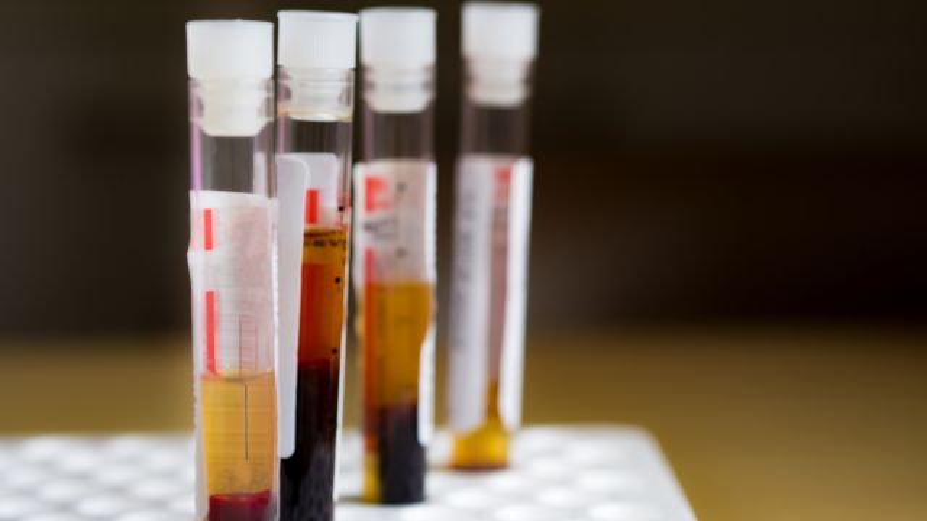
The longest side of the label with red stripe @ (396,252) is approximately 5 cm.
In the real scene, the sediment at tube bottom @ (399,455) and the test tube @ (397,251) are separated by 4 cm, point to point.
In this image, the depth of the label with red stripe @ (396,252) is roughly 37 cm.
